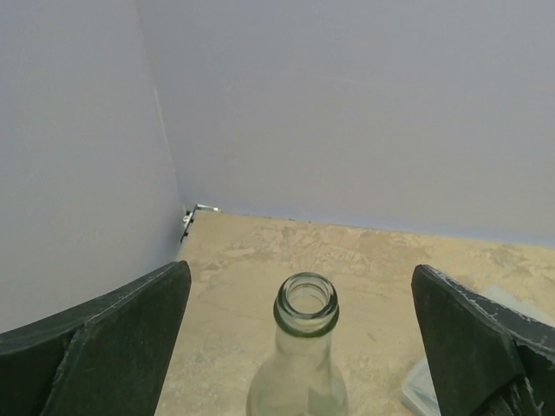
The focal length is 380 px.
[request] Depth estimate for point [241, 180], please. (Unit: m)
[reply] 0.598 m
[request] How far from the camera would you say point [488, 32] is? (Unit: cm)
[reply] 38.2 cm
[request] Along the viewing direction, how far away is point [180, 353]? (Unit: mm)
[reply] 469 mm
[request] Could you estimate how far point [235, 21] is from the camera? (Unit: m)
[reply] 0.433 m
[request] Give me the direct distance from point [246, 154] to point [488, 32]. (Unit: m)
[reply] 0.346 m
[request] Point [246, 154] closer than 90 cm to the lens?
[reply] yes
